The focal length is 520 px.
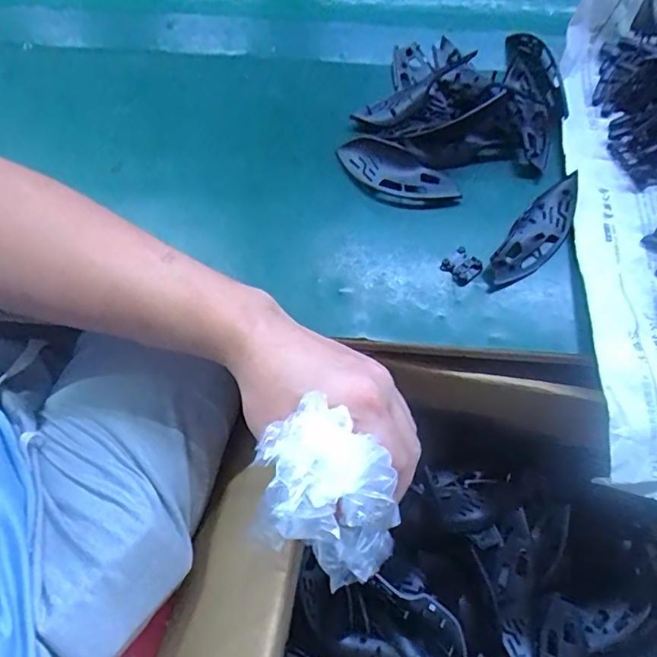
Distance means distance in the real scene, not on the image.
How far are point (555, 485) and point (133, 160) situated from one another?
1.596ft

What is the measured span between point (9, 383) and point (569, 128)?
52.3 centimetres

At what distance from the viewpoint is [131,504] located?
0.382m

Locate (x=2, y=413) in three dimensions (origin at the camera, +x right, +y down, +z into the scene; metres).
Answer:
(-0.256, 0.067, 0.412)

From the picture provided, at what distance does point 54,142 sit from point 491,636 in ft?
1.804

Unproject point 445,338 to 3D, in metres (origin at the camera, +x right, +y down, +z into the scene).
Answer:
(0.084, 0.007, 0.377)

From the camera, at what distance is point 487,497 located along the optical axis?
0.452 meters

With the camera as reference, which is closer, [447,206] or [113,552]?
[113,552]

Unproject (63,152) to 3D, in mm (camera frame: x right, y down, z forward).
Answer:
(-232, -154, 459)

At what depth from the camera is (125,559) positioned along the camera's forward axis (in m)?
0.370

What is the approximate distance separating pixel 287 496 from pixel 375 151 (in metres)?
0.277

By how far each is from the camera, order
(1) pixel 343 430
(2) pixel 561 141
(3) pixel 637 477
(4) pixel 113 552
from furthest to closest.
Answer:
1. (2) pixel 561 141
2. (4) pixel 113 552
3. (3) pixel 637 477
4. (1) pixel 343 430

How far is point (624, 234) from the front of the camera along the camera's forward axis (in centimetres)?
39.7

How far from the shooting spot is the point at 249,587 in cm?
35.0

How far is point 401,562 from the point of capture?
0.451m

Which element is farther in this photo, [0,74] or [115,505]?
[0,74]

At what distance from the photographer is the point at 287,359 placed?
31.3 cm

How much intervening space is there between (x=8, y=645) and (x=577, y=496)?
18.33 inches

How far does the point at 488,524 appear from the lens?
44.0 cm

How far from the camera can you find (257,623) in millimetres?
334

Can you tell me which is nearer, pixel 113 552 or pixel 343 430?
pixel 343 430

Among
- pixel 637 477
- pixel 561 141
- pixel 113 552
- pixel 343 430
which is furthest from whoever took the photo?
pixel 561 141

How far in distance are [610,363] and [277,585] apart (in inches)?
10.33
